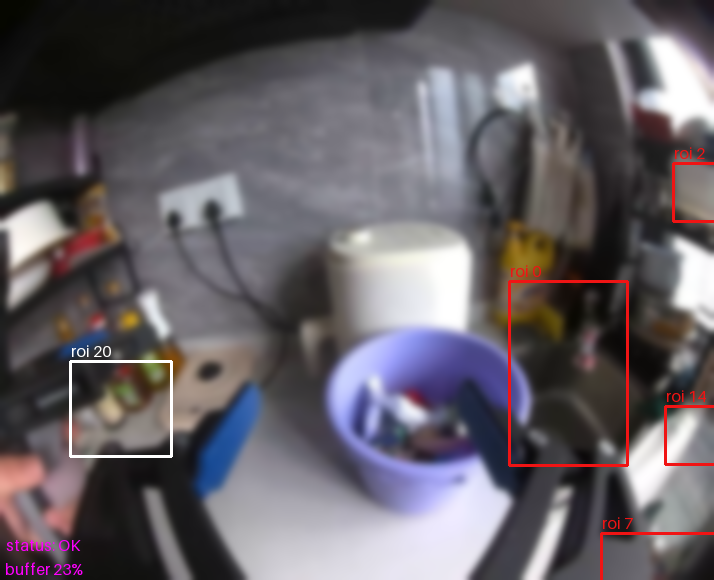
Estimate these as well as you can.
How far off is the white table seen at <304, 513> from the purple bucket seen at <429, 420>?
7.9 inches
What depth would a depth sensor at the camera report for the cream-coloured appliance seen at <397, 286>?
12.5 inches
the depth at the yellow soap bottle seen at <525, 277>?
20.4 inches
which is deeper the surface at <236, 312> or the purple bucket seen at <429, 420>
The surface at <236, 312>
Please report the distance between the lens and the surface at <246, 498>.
11.1 inches
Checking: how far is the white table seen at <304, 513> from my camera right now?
10.5 inches
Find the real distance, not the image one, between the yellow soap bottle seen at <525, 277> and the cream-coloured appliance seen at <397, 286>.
14.9 inches
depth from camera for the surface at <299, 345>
23.1 inches
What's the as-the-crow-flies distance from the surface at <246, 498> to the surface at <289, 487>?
2.5 inches
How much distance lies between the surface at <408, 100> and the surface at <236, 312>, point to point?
22.0 inches
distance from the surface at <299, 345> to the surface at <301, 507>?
14.2 inches
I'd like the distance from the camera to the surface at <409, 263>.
12.1 inches
